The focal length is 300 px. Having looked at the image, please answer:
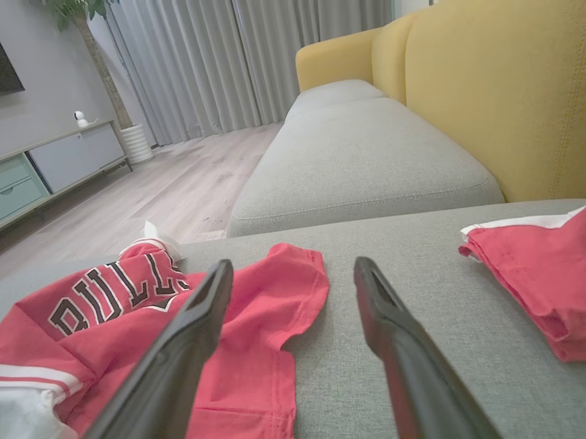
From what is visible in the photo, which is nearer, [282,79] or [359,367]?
[359,367]

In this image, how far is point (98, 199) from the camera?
231.2 cm

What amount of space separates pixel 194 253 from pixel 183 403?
397 mm

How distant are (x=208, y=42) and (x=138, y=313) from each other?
12.456 ft

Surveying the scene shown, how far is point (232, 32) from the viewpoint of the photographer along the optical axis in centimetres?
330.9

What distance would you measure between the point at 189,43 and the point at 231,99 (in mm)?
708

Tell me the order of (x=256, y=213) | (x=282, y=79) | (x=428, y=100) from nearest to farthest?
1. (x=256, y=213)
2. (x=428, y=100)
3. (x=282, y=79)

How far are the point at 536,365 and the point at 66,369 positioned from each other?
344mm

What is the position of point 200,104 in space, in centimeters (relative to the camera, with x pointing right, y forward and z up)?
(-110.6, 368.4, 137.2)

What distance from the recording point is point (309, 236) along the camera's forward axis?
41.9cm

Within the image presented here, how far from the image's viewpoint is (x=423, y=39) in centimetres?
107.7

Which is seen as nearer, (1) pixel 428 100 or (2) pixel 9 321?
(2) pixel 9 321

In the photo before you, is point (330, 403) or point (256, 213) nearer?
point (330, 403)

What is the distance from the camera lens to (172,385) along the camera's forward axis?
61 mm

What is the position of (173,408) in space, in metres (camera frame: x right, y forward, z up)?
(-0.025, 0.059, -0.039)

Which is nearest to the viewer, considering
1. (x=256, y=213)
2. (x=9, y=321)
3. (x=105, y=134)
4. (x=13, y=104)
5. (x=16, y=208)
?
(x=9, y=321)

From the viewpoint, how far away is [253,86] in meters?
3.54

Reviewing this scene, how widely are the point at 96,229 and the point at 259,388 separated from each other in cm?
190.3

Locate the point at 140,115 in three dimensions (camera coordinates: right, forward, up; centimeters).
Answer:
(-186.6, 373.7, 127.3)

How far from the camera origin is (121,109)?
10.204 ft

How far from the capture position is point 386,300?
8.8 cm

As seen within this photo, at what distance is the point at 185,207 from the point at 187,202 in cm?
10.2

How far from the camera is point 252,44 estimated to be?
3348mm
